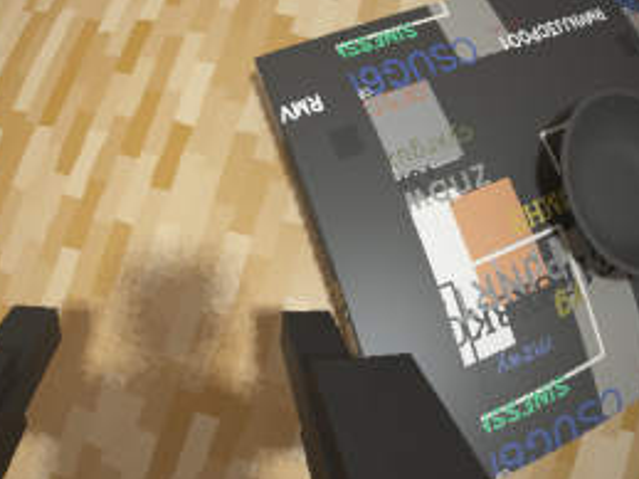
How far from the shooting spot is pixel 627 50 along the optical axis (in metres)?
0.232

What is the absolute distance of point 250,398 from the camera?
222 millimetres

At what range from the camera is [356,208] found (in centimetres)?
21.0

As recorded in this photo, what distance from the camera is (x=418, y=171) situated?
0.704 ft

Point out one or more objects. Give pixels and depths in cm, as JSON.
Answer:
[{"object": "box", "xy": [484, 211], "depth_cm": 21.1}]

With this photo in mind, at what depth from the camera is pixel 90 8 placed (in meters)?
0.269

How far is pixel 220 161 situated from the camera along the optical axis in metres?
0.247
